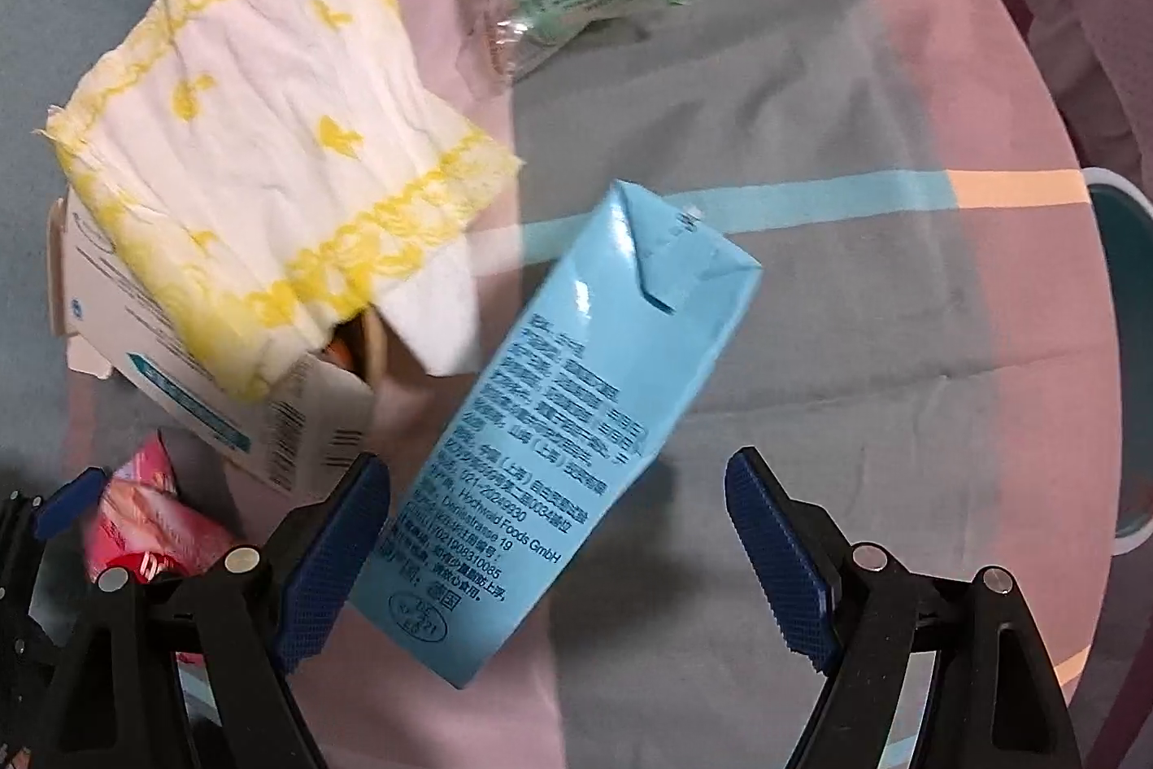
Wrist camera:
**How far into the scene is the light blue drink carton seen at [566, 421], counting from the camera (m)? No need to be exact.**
0.10m

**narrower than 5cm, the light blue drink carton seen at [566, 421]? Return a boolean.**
True

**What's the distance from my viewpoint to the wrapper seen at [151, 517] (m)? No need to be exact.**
0.15m

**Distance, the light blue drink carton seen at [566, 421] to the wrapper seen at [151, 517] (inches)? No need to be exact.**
7in

